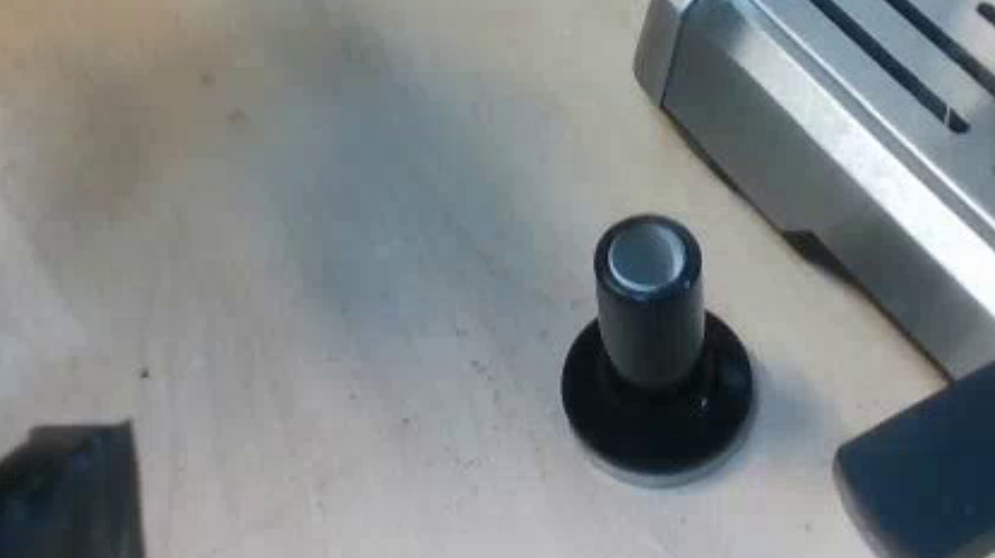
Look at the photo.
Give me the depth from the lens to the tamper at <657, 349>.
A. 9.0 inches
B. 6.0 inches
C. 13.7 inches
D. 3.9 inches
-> C. 13.7 inches
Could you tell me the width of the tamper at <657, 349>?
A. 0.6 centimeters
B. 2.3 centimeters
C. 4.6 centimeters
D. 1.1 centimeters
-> C. 4.6 centimeters
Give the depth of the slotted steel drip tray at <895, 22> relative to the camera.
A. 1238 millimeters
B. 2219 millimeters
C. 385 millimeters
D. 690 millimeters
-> C. 385 millimeters
